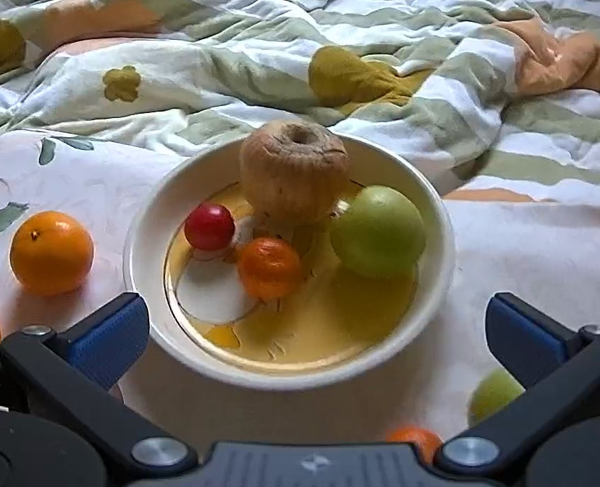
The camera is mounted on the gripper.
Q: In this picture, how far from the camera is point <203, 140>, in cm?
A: 71.4 centimeters
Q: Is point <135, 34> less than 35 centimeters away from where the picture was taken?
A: no
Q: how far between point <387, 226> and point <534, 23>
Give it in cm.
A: 71.4 centimeters
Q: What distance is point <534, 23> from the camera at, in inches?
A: 31.3 inches
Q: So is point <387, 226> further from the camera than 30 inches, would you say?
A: no
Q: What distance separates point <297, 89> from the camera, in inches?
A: 29.2 inches
